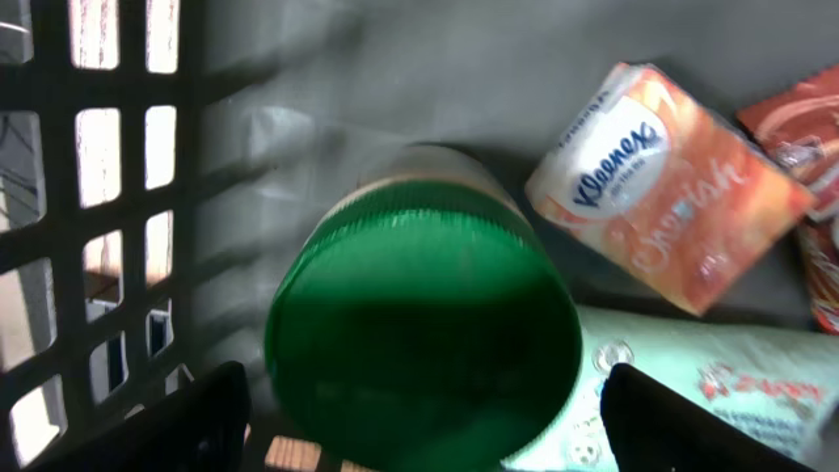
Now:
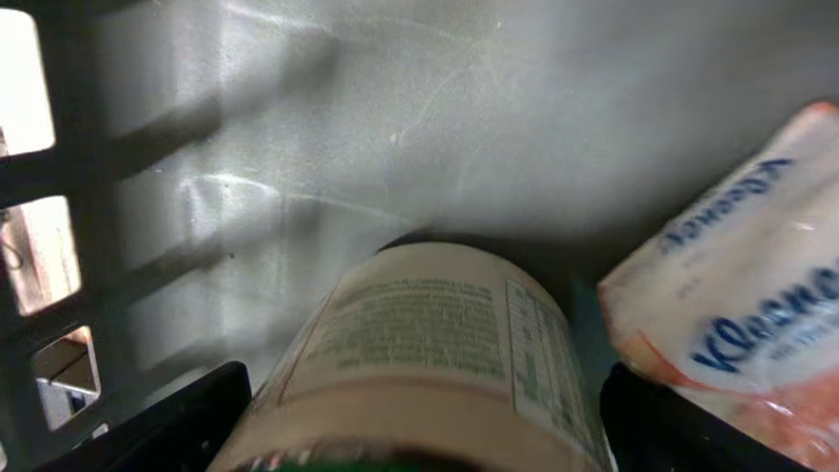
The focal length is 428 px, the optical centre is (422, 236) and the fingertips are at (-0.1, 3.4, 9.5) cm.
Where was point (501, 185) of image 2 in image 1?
[466, 111]
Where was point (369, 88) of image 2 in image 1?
[380, 48]
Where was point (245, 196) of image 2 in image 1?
[290, 123]
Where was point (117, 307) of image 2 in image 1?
[190, 205]
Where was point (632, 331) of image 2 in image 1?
[543, 196]
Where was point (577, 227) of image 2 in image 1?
[512, 142]
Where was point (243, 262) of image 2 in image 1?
[282, 173]
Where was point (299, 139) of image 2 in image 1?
[332, 82]
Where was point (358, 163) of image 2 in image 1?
[372, 98]
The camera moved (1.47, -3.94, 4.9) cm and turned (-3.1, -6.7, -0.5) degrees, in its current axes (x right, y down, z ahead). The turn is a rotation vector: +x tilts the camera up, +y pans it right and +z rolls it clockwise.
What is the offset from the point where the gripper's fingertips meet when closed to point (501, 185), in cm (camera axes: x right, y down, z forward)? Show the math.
Same point in image 1: (466, 111)
Lens distortion: small
Corrected for the turn = (466, 111) rotated by (3.1, 6.7, 0.5) degrees = (520, 83)
Disparity in y = 83 - 185 = -102 px
Pixels from centre = 83 - 236 = -153 px
Depth = (focal length * move down - pixels from centre * move ahead) / disparity = (428 * (-3.94) - (-153) * 4.9) / (-102) = (-1686.32 - (-749.7)) / (-102) = -936.62 / (-102) = 9.2 cm
Right of the camera = (x - centre x) * depth / focal length = (501 - 422) * 9.2 / 428 = 1.7 cm
Down from the camera = (y - centre y) * depth / focal length = (185 - 236) * 9.2 / 428 = -1.1 cm
From the fingertips = (right, down, depth) - fingertips = (1.7, -1.1, 9.2) - (-0.1, 3.4, 9.5) = (1.8, -4.5, -0.3) cm
Between the fingers? no
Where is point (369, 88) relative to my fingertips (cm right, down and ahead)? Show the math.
Same point in image 1: (380, 48)
Lens distortion: small
Corrected for the turn = (380, 48) rotated by (3.1, 6.7, 0.5) degrees = (432, 20)
Disparity in y = 20 - 88 = -68 px
Pixels from centre = 20 - 236 = -216 px
Depth = (focal length * move down - pixels from centre * move ahead) / disparity = (428 * (-3.94) - (-216) * 4.9) / (-68) = (-1686.32 - (-1058.4)) / (-68) = -627.92 / (-68) = 9.2 cm
Right of the camera = (x - centre x) * depth / focal length = (369 - 422) * 9.2 / 428 = -1.1 cm
Down from the camera = (y - centre y) * depth / focal length = (88 - 236) * 9.2 / 428 = -3.2 cm
From the fingertips = (right, down, depth) - fingertips = (-1.1, -3.2, 9.2) - (-0.1, 3.4, 9.5) = (-1.0, -6.6, -0.3) cm
Between the fingers? no
